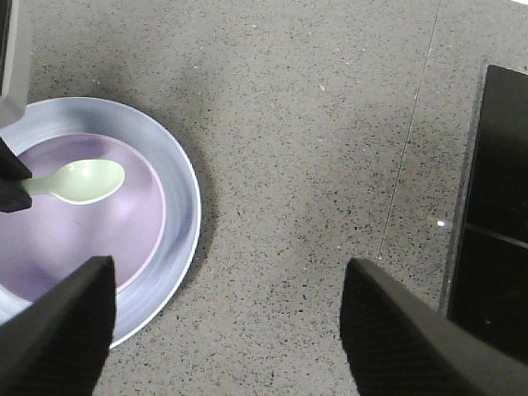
In gripper-forward terms, how far away is the small spoon at column 83, row 182 from the tips?

20.2 cm

Is the small spoon at column 83, row 182 located on the left relative to the gripper in this image?

yep

